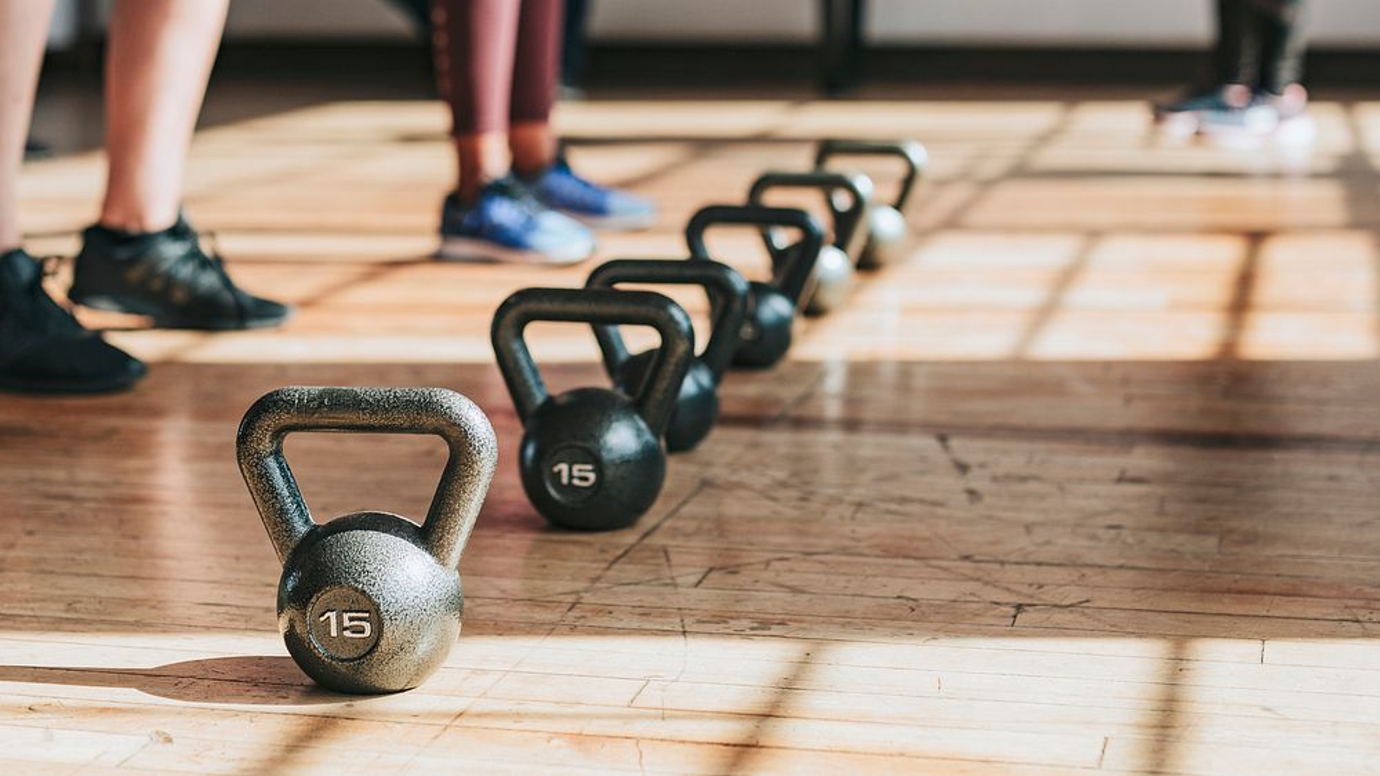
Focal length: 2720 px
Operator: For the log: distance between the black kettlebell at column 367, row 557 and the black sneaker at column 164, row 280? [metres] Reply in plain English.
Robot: Straight-line distance, the black kettlebell at column 367, row 557 to the black sneaker at column 164, row 280: 1.12m.
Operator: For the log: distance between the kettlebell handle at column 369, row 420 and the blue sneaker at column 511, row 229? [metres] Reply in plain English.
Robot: Straight-line distance, the kettlebell handle at column 369, row 420 to the blue sneaker at column 511, row 229: 1.52m.
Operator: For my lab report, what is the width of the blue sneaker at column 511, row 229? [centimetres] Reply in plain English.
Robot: Width-wise, the blue sneaker at column 511, row 229 comes in at 10cm.
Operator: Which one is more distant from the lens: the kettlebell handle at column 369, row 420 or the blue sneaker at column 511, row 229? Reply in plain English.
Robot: Between the kettlebell handle at column 369, row 420 and the blue sneaker at column 511, row 229, the one lying at greater depth is the blue sneaker.
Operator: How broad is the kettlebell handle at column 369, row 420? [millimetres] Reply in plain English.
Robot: The width across the kettlebell handle at column 369, row 420 works out to 186mm.
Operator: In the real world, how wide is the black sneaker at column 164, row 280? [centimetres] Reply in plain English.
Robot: The black sneaker at column 164, row 280 measures 12cm across.
